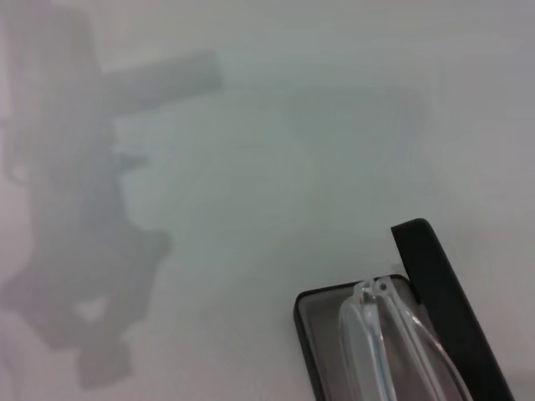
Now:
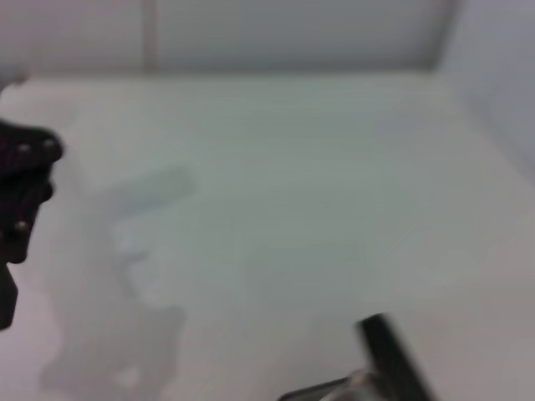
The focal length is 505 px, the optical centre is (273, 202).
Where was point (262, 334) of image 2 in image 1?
[274, 236]
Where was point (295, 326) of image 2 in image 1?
[310, 228]
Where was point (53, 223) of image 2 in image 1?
[49, 106]
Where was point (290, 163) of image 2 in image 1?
[316, 39]
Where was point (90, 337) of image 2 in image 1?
[91, 233]
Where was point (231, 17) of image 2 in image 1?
out of view
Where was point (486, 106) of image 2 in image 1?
out of view
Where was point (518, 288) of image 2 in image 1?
out of view
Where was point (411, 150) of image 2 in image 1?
[461, 24]
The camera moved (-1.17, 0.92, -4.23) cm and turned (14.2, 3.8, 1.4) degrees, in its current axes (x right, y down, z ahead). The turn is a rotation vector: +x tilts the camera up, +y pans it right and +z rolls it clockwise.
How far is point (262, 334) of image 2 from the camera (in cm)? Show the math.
Same point in image 1: (274, 236)
Lens distortion: small
Corrected for the turn = (274, 236) rotated by (-14.2, -3.8, -1.4) degrees = (242, 367)
Disparity in y = 367 - 334 = 33 px
Pixels from centre = 367 - 202 = 165 px
Depth = (focal length · move down - pixels from centre · move ahead) / disparity = (505 · 0.92 - 165 · (-4.23)) / 33 = (464.6 - (-697.95)) / 33 = 1162.55 / 33 = 35.2 cm
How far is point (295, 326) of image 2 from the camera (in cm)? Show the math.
Same point in image 1: (310, 228)
Lens distortion: small
Corrected for the turn = (310, 228) rotated by (-14.2, -3.8, -1.4) degrees = (279, 357)
Disparity in y = 357 - 326 = 31 px
Pixels from centre = 357 - 202 = 155 px
Depth = (focal length · move down - pixels from centre · move ahead) / disparity = (505 · 0.92 - 155 · (-4.23)) / 31 = (464.6 - (-655.65)) / 31 = 1120.25 / 31 = 36.1 cm
